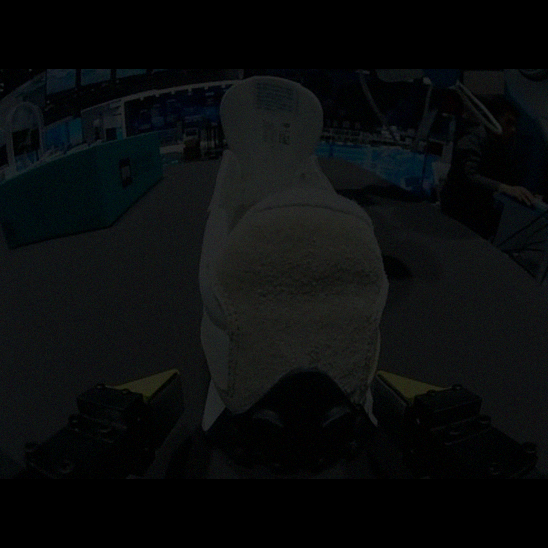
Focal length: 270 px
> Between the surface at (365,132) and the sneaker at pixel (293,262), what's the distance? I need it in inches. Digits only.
110.1
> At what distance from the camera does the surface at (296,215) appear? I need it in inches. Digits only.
2.3
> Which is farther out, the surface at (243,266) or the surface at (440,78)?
surface at (440,78)
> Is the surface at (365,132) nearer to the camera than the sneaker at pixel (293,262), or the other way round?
sneaker at pixel (293,262)
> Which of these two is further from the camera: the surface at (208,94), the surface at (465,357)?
surface at (208,94)
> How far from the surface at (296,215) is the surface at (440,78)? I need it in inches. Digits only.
10.1
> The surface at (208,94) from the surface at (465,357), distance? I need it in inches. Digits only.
219.9
